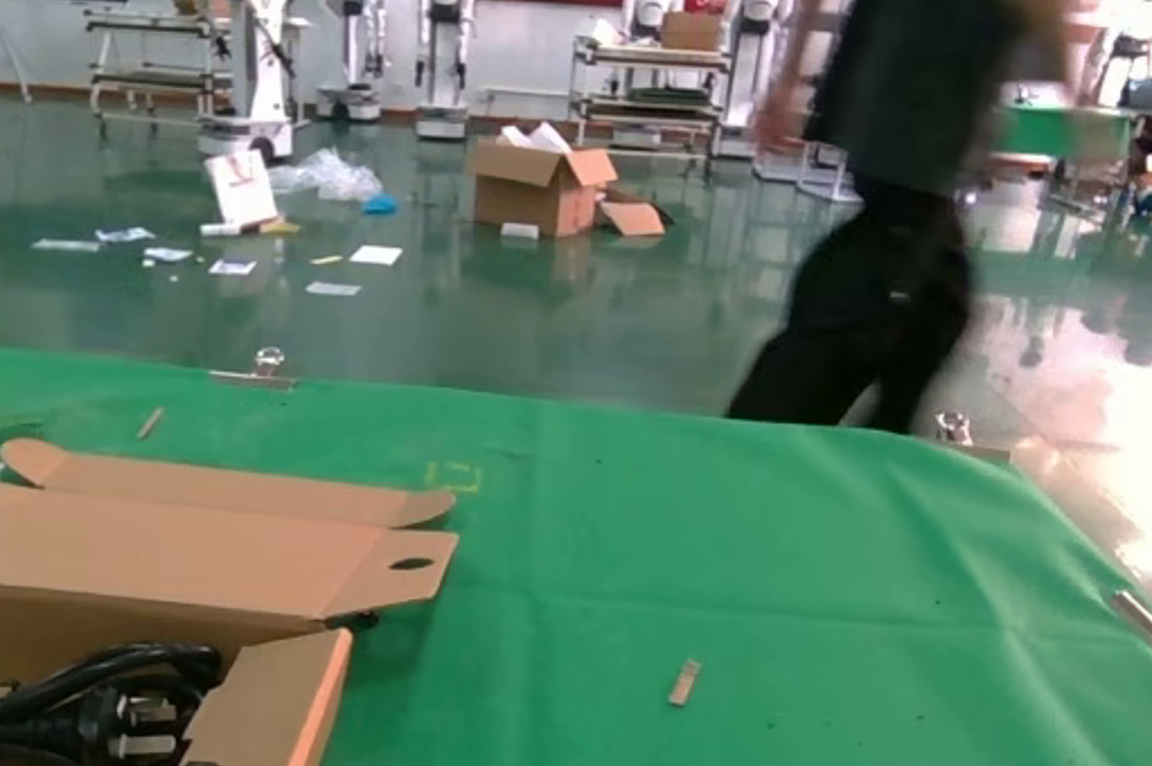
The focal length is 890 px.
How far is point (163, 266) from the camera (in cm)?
348.1
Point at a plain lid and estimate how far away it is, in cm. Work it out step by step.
Position in the image: (104, 474)
Edge pixels: (2, 459), (442, 515)
Apparent size = √((442 − 2)² + (515 − 459)²) = 444 px
Actual size ≈ 29.4 cm
Depth = focal length × actual size / apparent size = 890 × 29.4 / 444 = 58.9 cm
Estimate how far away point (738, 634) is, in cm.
48.3
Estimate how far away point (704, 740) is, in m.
0.412
